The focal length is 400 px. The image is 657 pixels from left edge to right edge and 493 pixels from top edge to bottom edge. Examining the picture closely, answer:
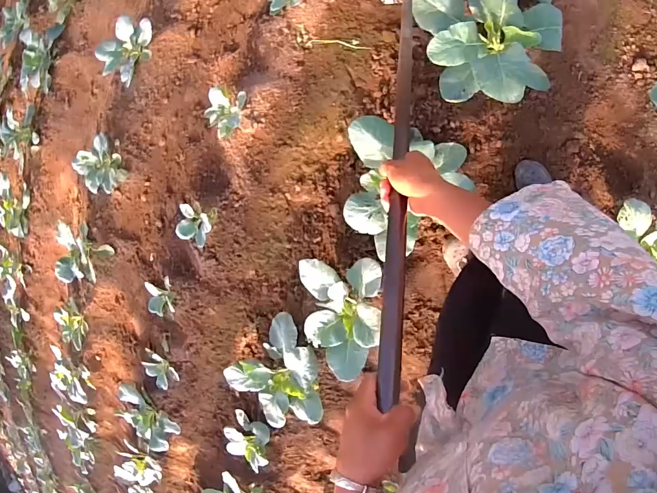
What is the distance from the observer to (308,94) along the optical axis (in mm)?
1202

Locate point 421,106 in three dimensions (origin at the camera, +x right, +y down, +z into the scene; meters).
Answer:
(0.256, -0.404, 1.069)

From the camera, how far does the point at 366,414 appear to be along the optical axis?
0.349 meters

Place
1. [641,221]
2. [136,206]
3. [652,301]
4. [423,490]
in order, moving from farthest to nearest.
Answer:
[136,206], [641,221], [423,490], [652,301]

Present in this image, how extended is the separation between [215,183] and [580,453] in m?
1.361

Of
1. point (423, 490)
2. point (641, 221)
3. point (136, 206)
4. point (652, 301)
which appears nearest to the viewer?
point (652, 301)

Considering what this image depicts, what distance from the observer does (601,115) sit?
3.040ft

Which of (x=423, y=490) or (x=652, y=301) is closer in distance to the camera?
(x=652, y=301)

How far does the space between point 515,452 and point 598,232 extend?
18.6 centimetres

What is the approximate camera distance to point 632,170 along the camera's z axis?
35.12 inches

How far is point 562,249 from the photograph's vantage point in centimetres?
28.2

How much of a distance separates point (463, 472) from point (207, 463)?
2.024 m

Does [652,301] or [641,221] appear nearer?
[652,301]

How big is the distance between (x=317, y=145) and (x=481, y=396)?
1.042 meters

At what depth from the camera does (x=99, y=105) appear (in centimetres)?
152.3

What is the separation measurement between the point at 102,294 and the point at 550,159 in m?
1.977

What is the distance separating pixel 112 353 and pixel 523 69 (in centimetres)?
215.6

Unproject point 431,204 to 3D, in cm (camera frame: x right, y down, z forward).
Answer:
(11.8, -4.9, 44.9)

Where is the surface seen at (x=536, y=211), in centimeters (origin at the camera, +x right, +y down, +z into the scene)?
(18.9, -3.4, 32.6)

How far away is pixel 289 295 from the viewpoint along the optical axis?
4.699 feet

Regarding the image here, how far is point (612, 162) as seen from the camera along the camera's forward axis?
36.89 inches

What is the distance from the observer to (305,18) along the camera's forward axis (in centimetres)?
108.2
